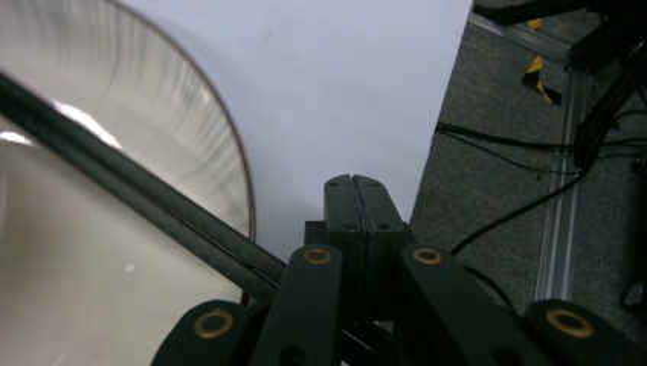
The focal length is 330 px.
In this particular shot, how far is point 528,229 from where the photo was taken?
876 mm

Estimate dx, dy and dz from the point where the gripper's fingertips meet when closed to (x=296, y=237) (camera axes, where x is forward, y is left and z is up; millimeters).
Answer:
(13, 19, -14)

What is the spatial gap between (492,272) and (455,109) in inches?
17.93

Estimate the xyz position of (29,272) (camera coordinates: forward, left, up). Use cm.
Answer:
(10.3, 9.2, -2.8)

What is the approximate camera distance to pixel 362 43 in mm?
155

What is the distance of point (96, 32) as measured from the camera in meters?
0.113

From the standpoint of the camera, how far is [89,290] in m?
0.104

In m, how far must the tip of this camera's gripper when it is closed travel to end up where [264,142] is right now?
0.045

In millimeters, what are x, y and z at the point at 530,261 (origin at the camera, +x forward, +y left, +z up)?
(848, -534, -204)

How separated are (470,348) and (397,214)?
0.042m

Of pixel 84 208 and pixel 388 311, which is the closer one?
pixel 388 311

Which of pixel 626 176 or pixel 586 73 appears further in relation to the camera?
pixel 586 73

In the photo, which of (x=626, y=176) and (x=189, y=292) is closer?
(x=189, y=292)

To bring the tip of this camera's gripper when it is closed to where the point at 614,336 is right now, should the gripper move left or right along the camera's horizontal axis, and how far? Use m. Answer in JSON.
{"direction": "right", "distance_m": 0.035}

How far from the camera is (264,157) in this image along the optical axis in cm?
13.2

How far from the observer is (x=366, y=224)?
82mm

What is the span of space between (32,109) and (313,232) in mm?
83

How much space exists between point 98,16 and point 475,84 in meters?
1.054

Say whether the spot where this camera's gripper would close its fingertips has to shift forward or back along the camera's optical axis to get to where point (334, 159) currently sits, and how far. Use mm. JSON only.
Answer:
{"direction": "forward", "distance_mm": 23}

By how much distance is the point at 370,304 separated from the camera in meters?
0.079

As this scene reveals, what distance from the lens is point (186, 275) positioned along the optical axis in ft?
0.295

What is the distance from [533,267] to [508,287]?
0.094m

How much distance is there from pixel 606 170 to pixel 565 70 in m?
0.340

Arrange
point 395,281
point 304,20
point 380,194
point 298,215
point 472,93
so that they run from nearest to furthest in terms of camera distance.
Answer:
1. point 395,281
2. point 380,194
3. point 298,215
4. point 304,20
5. point 472,93

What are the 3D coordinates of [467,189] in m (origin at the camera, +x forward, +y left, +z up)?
(0.879, -0.384, -0.019)

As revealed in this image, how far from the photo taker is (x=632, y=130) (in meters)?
1.039

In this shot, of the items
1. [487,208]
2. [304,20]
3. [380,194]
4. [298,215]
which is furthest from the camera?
[487,208]
